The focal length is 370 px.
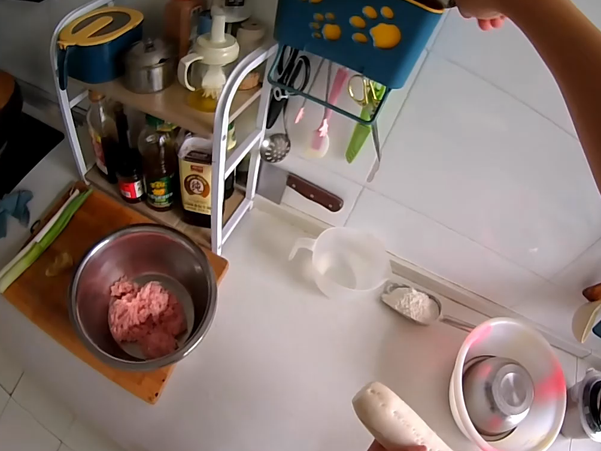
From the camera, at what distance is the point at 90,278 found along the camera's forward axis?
55.3cm

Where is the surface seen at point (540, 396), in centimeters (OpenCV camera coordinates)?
(52.9, 38.7, 63.1)

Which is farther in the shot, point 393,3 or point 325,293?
point 325,293

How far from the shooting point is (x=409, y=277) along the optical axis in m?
0.791

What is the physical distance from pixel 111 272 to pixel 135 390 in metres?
0.216

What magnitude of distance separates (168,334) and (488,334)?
24.17 inches

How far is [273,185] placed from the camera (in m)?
0.772

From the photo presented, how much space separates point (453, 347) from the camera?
69.2 cm

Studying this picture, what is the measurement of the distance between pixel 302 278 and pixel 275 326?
115 millimetres

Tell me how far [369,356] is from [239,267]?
31.3cm

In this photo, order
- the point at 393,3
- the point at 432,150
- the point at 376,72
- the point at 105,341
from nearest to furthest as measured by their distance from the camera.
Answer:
the point at 393,3 < the point at 376,72 < the point at 105,341 < the point at 432,150

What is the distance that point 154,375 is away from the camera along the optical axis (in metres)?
0.559

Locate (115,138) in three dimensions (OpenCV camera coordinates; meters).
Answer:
(-0.383, -0.178, 0.673)

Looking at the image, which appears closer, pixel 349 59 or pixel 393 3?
pixel 393 3

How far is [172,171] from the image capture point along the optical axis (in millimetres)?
664

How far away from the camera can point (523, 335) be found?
69.2 cm

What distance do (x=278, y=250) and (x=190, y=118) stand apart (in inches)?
13.86

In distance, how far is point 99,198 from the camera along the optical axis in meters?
0.724

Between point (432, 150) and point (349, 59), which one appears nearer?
point (349, 59)

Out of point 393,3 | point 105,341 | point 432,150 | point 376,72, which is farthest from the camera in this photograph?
point 432,150

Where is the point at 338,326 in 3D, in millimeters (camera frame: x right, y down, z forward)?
(74, 198, 705)

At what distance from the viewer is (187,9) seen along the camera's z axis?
1.625 feet

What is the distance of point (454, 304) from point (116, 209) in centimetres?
79.1
